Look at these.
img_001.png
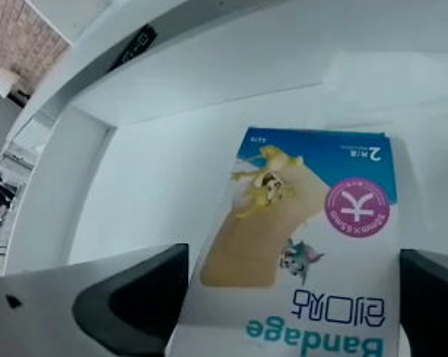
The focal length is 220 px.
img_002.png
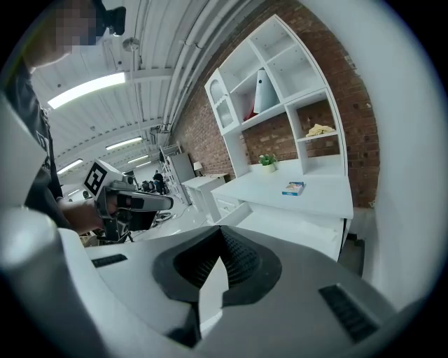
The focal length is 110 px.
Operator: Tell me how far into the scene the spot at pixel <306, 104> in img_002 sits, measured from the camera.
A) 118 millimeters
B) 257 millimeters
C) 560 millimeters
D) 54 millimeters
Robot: C) 560 millimeters
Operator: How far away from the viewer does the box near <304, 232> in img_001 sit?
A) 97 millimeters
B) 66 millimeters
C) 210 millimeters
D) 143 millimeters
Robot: A) 97 millimeters
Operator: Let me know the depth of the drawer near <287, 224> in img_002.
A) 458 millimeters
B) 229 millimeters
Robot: A) 458 millimeters
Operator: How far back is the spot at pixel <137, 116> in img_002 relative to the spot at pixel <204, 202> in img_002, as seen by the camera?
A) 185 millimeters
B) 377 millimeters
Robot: B) 377 millimeters
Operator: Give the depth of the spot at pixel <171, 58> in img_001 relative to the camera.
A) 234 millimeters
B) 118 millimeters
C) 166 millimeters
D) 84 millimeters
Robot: C) 166 millimeters
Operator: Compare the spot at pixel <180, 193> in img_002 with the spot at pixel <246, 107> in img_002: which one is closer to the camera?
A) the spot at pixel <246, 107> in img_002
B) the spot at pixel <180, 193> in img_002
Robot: A) the spot at pixel <246, 107> in img_002
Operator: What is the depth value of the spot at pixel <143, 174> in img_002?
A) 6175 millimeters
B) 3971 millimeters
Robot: B) 3971 millimeters
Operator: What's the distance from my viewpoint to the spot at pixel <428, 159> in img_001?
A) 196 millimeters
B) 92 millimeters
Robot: B) 92 millimeters
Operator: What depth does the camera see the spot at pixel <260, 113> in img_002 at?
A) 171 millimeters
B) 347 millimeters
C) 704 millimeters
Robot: C) 704 millimeters
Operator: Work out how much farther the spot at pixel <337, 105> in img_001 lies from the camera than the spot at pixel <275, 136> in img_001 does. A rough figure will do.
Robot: 24 millimeters
